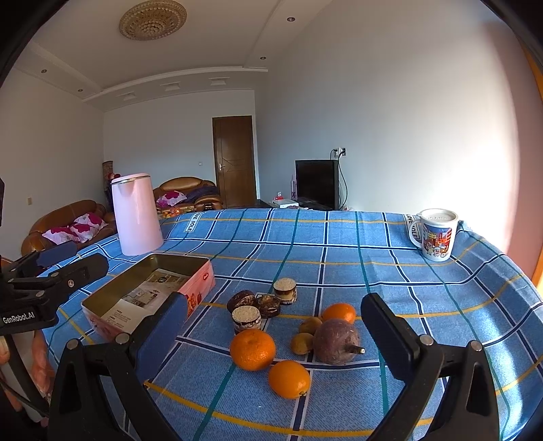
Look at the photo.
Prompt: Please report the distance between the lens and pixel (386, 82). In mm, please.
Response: 1004

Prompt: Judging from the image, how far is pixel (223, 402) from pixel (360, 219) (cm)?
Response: 48.6

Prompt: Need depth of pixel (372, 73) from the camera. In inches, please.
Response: 42.3

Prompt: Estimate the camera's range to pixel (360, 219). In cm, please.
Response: 50.1

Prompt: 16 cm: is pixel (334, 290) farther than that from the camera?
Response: Yep

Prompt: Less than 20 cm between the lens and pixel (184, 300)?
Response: Yep

